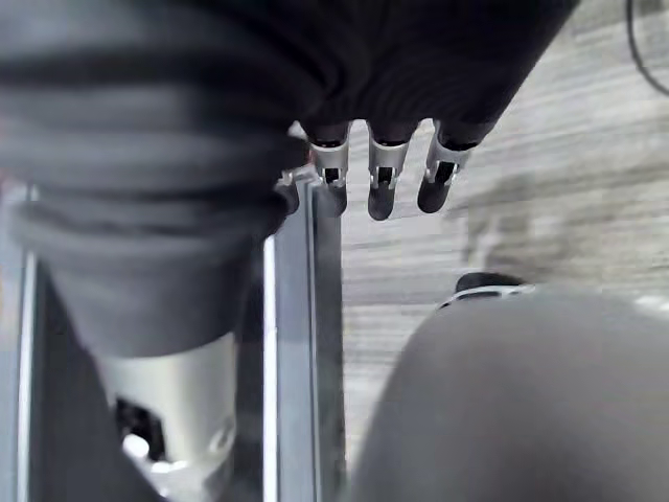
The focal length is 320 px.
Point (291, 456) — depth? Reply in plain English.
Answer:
The camera is separated from point (291, 456) by 0.531 metres.
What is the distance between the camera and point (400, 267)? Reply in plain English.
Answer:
Along the camera's viewing axis, point (400, 267) is 0.611 metres out.
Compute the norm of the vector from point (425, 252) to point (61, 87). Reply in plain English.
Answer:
Between point (425, 252) and point (61, 87), the distance is 0.594 metres.
